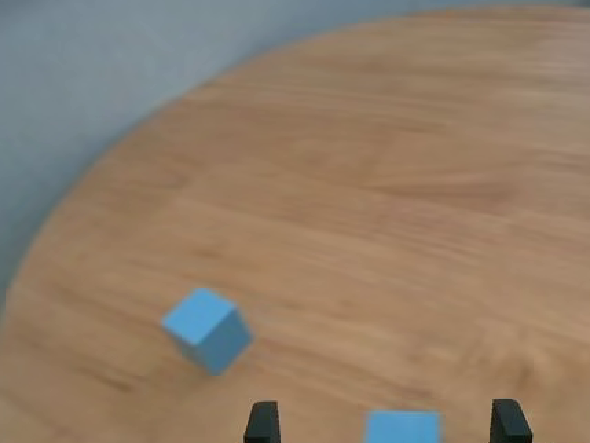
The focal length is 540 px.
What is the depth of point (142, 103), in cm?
50.5
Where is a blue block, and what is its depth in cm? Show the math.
Location: (209, 330)
Edges: (181, 301), (236, 356)
Span in the image = √((236 - 181)² + (356 - 301)²) = 78 px
Actual span ≈ 4.2 cm
Depth = focal length · actual span / span in the image = 540 · 4.2 / 78 = 29.1 cm
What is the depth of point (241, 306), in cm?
32.5
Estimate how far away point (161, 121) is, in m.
0.499
